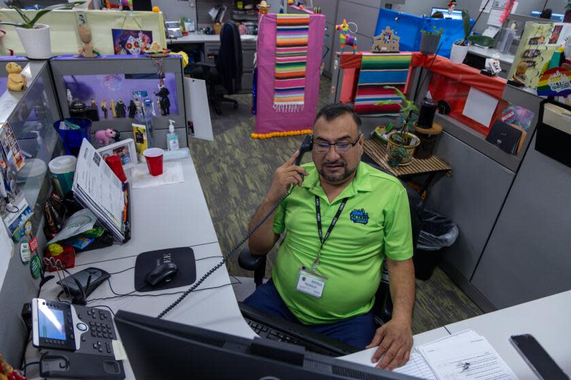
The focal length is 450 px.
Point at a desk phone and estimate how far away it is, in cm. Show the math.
Pixel: (72, 328)
Opposite edges: (32, 318), (115, 338)
Span in the image = sqrt((115 - 32)**2 + (338 - 318)**2) = 85 px
Real span ~ 20.7 cm
Distance from the camera = focal length * real span / span in the image = 450 * 20.7 / 85 = 109.6 cm
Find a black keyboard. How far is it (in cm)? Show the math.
Pixel: (292, 333)
Opposite edges: (242, 314), (356, 351)
Span in the image = sqrt((356 - 242)**2 + (351 - 314)**2) = 120 px
Real span ~ 34.5 cm
Distance from the camera = focal length * real span / span in the image = 450 * 34.5 / 120 = 129.4 cm
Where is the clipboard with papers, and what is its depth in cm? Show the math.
Pixel: (102, 193)
Opposite edges: (81, 142), (126, 240)
Span in the image = sqrt((126 - 81)**2 + (240 - 142)**2) = 108 px
Real span ~ 34.2 cm
Distance from the camera = focal length * real span / span in the image = 450 * 34.2 / 108 = 142.5 cm
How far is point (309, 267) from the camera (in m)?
1.484
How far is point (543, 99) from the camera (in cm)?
169.0
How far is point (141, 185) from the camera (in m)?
1.758
